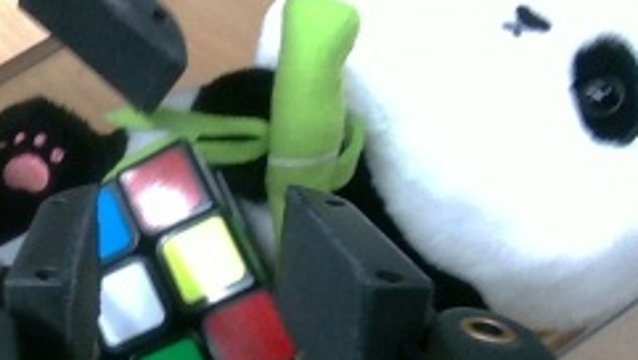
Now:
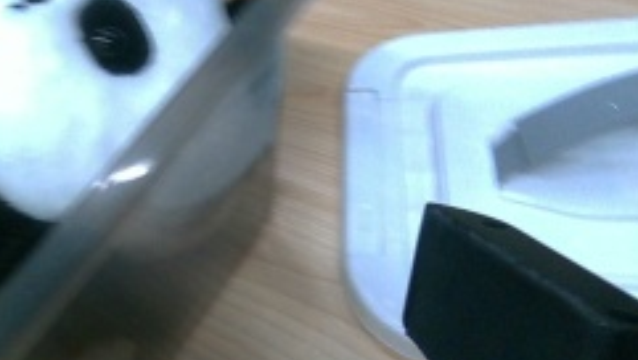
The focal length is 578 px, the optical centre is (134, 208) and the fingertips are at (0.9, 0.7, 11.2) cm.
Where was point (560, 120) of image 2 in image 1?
out of view
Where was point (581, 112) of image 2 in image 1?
out of view
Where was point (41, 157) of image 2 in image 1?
[481, 209]
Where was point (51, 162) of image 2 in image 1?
[493, 217]
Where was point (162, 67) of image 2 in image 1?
out of view
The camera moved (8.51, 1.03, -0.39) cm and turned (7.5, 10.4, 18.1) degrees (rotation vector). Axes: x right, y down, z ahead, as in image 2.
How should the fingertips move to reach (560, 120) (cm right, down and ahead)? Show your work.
In image 1: out of view, so can't triangulate
Estimated depth ≈ 21.6 cm
Right of the camera ≈ 16.1 cm
Down from the camera ≈ -3.3 cm
From the fingertips = (right, down, depth) - fingertips = (16.1, -3.3, 21.6) - (0.9, 0.7, 11.2) = (15.2, -4.0, 10.4) cm
Between the fingers? no
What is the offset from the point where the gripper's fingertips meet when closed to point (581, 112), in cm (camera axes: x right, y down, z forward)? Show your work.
In image 1: out of view, so can't triangulate
Estimated depth ≈ 21.2 cm
Right of the camera ≈ 16.6 cm
Down from the camera ≈ -3.6 cm
From the fingertips = (right, down, depth) - fingertips = (16.6, -3.6, 21.2) - (0.9, 0.7, 11.2) = (15.7, -4.3, 10.0) cm
Between the fingers? no
